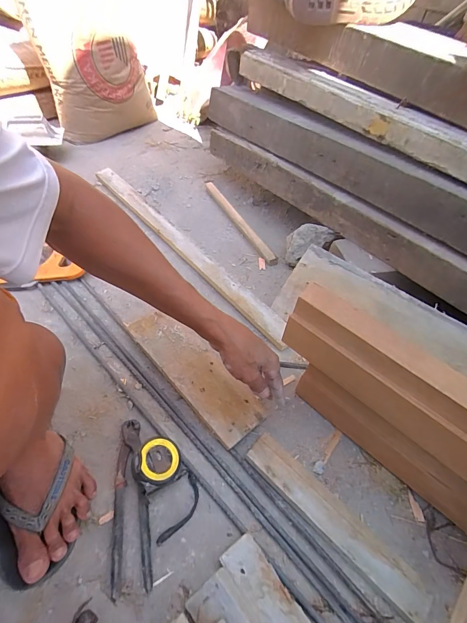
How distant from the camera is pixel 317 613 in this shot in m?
0.42

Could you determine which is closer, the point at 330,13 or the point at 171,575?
the point at 171,575

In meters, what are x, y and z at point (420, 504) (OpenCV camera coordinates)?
(0.290, 0.300, 0.503)

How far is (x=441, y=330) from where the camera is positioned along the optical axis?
0.58 meters

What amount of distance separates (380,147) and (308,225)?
0.20 m

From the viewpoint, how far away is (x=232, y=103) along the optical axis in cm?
81.8

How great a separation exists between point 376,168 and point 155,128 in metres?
0.86

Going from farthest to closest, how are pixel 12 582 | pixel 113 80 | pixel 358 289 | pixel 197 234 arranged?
1. pixel 113 80
2. pixel 197 234
3. pixel 358 289
4. pixel 12 582

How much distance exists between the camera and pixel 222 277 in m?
0.73

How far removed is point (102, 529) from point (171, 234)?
597mm

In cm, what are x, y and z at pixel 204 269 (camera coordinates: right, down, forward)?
(-6.6, -9.6, 74.3)

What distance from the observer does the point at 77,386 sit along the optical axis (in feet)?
1.89

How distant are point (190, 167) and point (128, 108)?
276 millimetres

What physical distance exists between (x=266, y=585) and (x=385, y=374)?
309 millimetres

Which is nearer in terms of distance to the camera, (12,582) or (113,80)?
(12,582)

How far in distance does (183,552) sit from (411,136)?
31.11 inches

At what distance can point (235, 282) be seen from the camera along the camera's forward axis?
0.72 meters

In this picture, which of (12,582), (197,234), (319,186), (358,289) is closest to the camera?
(12,582)

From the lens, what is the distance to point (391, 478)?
0.52m

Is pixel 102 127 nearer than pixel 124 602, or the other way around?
pixel 124 602

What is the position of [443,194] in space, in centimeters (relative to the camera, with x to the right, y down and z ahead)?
(37.5, -20.9, 57.8)

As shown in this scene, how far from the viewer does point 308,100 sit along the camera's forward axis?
28.97 inches

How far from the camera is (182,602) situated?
41.7 cm
